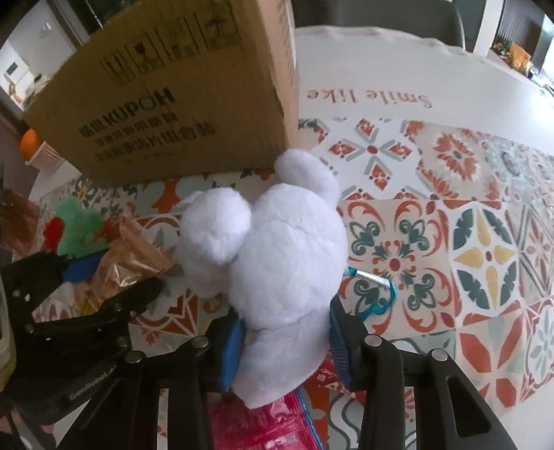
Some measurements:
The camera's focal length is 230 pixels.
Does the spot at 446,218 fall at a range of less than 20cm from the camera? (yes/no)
yes
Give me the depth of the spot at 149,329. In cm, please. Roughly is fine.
15
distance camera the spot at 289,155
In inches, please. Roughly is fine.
6
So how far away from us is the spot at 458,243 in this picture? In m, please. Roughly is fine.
0.13
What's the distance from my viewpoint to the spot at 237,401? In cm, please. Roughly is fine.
11
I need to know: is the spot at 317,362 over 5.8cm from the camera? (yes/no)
yes
